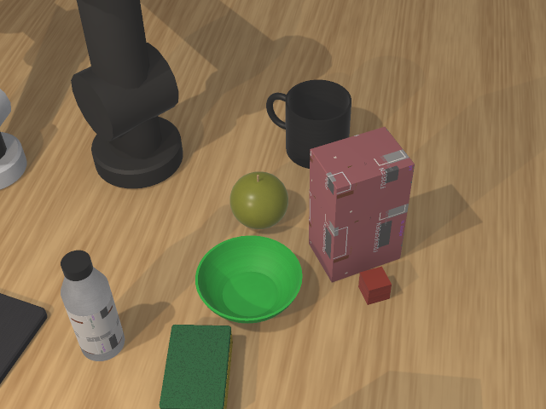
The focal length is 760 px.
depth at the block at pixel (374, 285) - 889 mm
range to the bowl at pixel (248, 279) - 931 mm
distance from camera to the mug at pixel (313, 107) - 1094 mm
